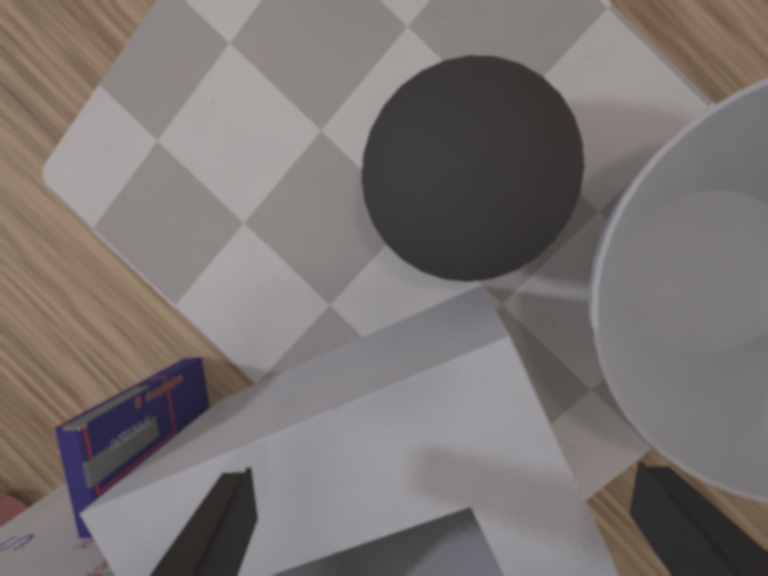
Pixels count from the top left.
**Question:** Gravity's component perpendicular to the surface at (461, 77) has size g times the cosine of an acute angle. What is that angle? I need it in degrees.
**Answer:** 42

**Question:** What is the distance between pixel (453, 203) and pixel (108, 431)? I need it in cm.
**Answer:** 13.1

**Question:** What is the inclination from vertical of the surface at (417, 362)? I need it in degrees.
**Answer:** 0

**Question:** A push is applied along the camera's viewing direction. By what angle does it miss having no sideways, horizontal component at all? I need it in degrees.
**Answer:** 12

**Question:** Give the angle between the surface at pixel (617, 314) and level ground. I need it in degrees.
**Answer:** 58

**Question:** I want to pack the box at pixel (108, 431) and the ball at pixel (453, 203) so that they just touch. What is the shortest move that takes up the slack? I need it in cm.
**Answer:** 10.4

